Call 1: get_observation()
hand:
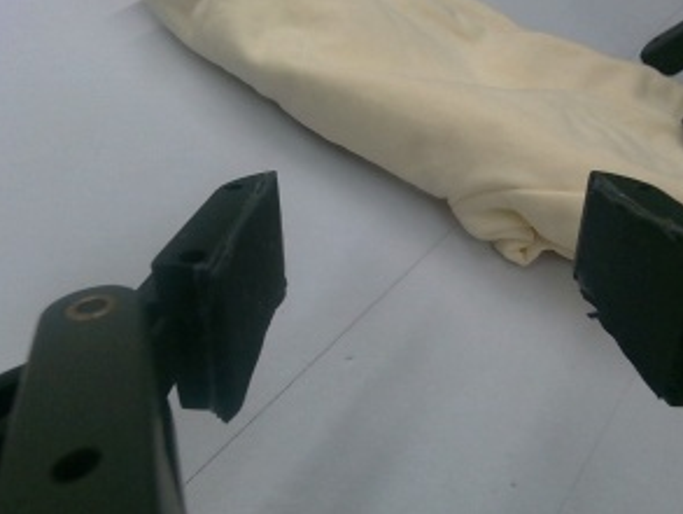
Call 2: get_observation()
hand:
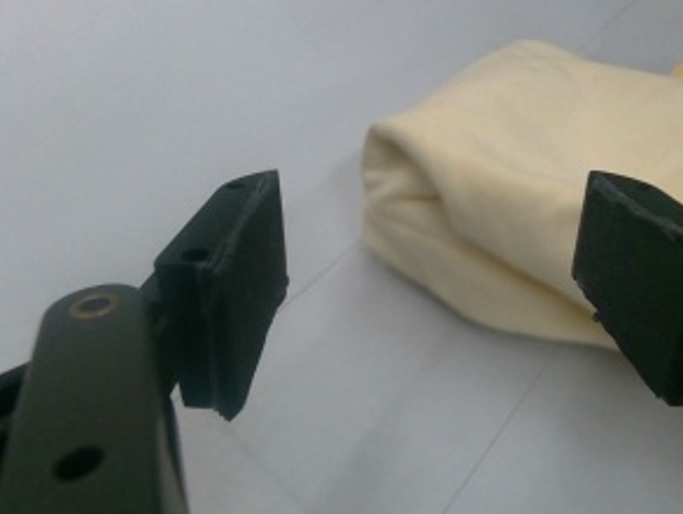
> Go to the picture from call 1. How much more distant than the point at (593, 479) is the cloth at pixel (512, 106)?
about 4.3cm
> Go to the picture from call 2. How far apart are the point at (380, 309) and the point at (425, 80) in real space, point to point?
about 15.3cm
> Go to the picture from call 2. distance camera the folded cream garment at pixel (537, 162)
about 17.0cm
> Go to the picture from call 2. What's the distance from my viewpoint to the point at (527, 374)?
about 18.6cm
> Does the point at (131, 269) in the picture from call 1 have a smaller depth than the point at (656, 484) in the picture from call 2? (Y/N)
N
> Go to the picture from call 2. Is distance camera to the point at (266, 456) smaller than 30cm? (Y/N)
Y
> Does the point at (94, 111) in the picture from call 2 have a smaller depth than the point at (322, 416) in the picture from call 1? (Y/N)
N
